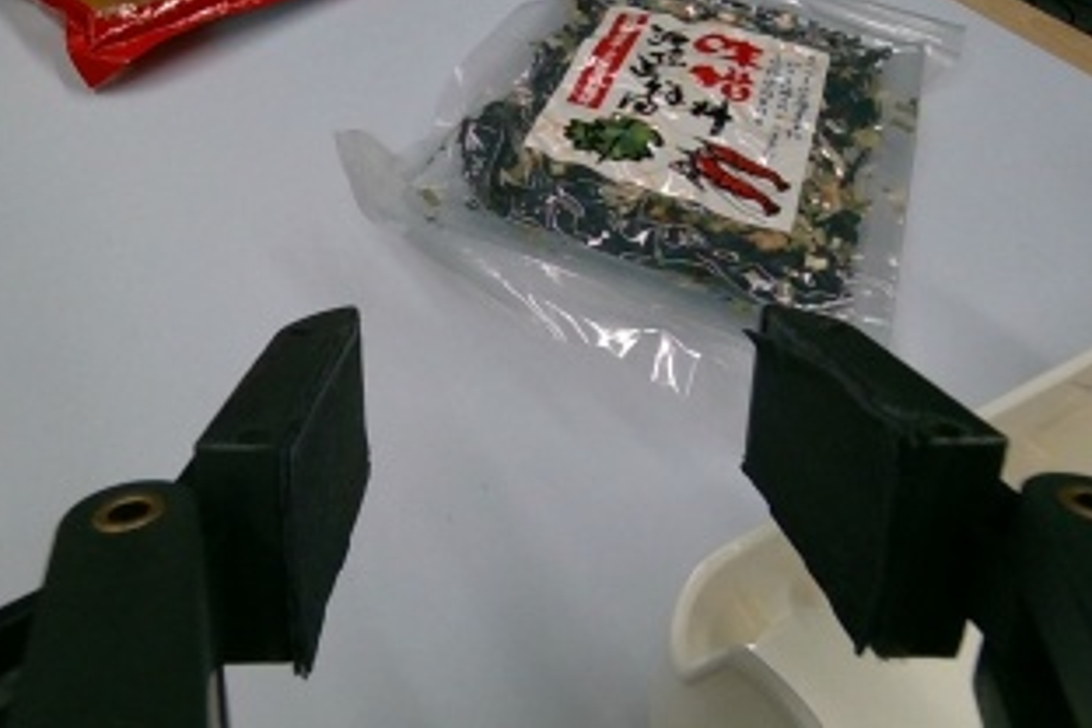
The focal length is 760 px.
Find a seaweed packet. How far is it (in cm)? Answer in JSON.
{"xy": [656, 176], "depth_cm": 27.2}
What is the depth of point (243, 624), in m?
0.07
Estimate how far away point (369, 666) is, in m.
0.18
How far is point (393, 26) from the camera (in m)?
0.36
